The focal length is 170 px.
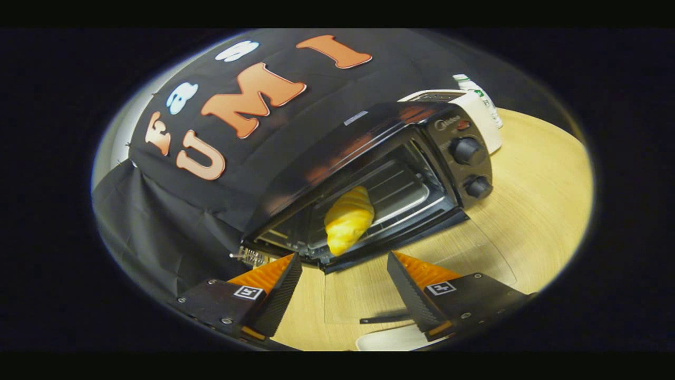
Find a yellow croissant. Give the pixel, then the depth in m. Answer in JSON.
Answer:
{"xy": [349, 217], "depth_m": 0.248}

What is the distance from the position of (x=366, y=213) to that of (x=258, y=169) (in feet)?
2.485

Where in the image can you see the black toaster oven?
(401,158)

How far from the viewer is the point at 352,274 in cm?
31.7

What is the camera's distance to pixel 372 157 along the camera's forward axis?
6.27 inches

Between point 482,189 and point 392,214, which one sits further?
point 392,214

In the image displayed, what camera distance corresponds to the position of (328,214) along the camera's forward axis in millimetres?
281

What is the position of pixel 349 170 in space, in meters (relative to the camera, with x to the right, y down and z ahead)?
(0.008, -0.030, 0.171)

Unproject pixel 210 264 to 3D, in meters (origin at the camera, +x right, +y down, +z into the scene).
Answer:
(-0.918, 0.537, 0.853)

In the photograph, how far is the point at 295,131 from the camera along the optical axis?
0.700 meters

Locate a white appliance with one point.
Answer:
[482, 113]

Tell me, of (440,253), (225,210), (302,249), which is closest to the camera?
(440,253)

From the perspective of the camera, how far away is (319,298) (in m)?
0.324

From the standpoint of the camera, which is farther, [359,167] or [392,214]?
[392,214]

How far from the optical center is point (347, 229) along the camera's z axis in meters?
0.237

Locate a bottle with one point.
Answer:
(469, 84)

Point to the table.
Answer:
(538, 211)

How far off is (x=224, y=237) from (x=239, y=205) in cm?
33.0

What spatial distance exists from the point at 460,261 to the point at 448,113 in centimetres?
22.2

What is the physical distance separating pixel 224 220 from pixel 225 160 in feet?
1.988

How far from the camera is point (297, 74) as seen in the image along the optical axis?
0.507 meters

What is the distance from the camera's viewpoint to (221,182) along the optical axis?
837 millimetres
